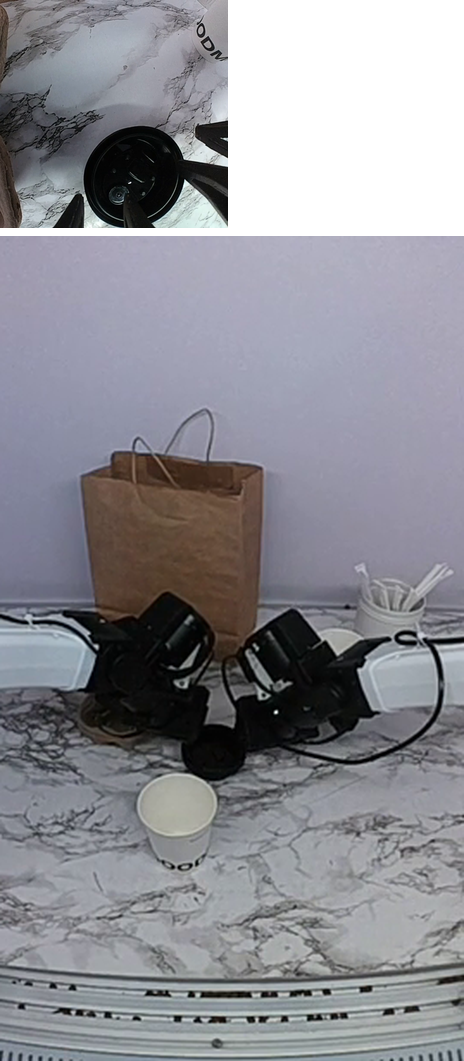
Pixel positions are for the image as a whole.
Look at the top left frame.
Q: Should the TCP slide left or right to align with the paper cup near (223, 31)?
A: right
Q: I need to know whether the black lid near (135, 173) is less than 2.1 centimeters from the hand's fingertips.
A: No.
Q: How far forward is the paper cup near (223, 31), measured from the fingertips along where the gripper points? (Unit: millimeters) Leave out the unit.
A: 87
